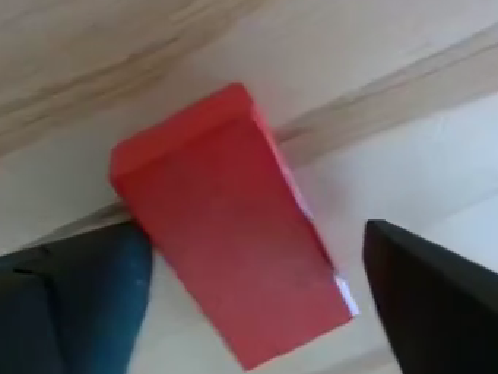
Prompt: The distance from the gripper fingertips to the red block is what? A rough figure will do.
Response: 15mm

